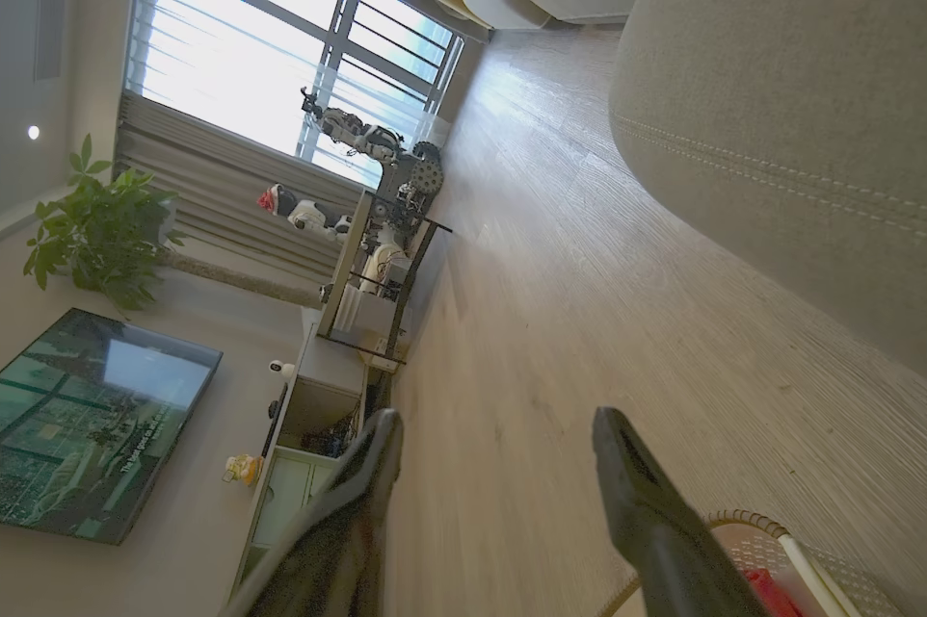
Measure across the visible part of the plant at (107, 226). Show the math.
Actual size ≈ 86.9 cm
Edges: (79, 287), (135, 169)
Size in pixels = sqrt((135 - 79)^2 + (287 - 169)^2) = 131 px
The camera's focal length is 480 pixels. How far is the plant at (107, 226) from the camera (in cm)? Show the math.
Depth = focal length * actual size / size in pixels = 480 * 86.9 / 131 = 318.4 cm
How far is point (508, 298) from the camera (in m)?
1.455
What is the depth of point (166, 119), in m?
3.375
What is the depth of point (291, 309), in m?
3.394
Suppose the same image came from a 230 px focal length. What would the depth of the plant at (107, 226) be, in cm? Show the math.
Depth = focal length * actual size / size in pixels = 230 * 86.9 / 131 = 152.6 cm
